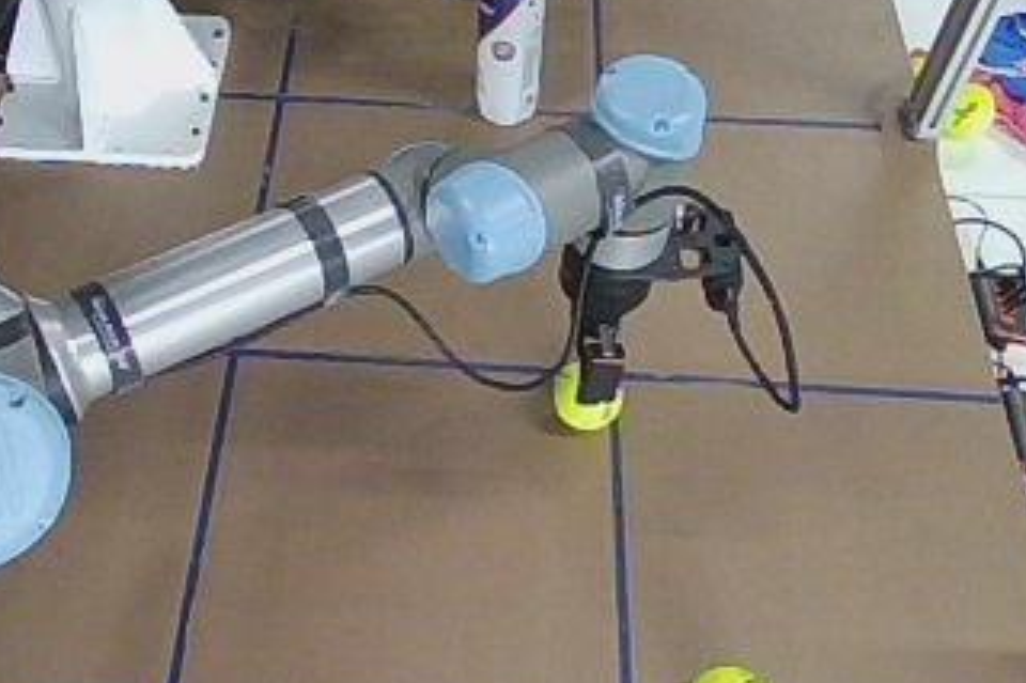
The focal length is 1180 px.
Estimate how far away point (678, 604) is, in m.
1.087
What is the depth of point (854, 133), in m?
1.446
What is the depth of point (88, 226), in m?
1.356
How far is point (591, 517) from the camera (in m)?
1.142
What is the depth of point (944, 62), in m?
1.355
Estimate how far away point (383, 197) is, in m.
0.862
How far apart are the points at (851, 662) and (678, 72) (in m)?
0.570
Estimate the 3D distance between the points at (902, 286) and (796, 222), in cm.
13.8
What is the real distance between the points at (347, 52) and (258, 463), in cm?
62.0
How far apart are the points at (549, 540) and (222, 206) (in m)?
0.558
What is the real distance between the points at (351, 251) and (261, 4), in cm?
85.4
